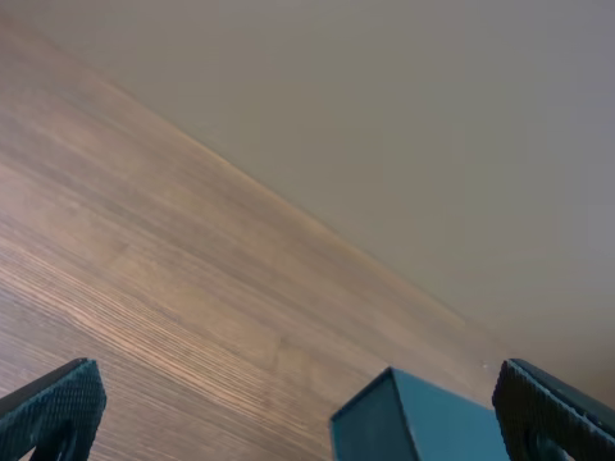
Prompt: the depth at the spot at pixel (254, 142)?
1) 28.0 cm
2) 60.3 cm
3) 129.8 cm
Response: 2)

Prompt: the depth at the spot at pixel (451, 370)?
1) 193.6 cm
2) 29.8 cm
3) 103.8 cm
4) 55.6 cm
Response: 4)

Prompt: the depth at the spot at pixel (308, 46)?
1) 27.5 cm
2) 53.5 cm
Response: 2)

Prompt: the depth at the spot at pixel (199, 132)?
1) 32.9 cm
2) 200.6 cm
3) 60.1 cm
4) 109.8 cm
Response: 3)

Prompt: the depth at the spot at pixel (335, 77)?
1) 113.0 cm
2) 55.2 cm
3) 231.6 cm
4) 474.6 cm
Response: 2)

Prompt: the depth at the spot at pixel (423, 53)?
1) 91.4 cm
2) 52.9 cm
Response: 2)

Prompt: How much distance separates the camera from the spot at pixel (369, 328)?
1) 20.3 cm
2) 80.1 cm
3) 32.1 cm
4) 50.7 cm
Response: 4)

